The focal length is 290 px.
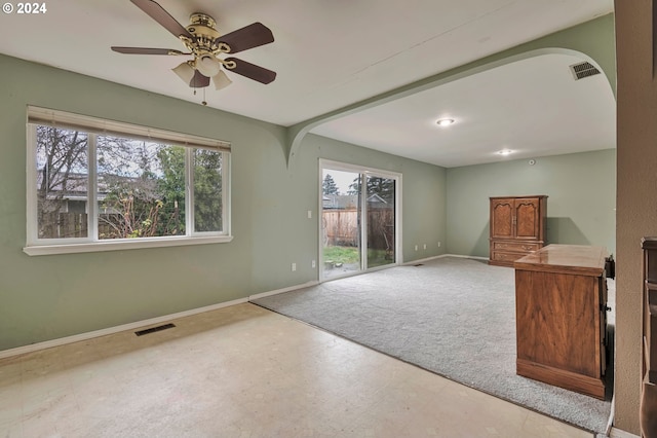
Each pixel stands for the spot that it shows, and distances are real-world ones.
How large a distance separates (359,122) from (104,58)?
113 inches

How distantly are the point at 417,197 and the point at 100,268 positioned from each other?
19.6 ft

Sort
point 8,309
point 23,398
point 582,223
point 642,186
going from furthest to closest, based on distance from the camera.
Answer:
1. point 582,223
2. point 8,309
3. point 23,398
4. point 642,186

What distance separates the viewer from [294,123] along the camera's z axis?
162 inches

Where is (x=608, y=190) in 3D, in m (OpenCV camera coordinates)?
(5.44, -0.55, 5.66)

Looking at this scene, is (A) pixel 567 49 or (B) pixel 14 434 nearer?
(B) pixel 14 434

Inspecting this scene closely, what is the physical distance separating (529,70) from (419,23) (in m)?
1.40

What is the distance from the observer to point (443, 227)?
7.79m

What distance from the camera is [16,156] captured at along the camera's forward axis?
2357mm

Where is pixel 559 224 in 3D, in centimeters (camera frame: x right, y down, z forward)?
(494, 12, 621)

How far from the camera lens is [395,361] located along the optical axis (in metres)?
2.23

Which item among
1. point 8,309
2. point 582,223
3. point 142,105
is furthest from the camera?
point 582,223

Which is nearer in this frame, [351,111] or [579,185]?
[351,111]

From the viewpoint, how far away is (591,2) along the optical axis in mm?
1742

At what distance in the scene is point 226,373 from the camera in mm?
2066

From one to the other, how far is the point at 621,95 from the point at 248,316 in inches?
133

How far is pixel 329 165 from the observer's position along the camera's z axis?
491 centimetres

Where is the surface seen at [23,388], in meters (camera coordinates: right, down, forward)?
(-2.01, 1.11, 1.91)

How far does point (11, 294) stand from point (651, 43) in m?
4.37

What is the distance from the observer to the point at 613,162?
557 cm

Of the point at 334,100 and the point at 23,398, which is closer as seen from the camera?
the point at 23,398

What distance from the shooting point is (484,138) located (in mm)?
4867

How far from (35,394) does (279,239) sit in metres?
2.73
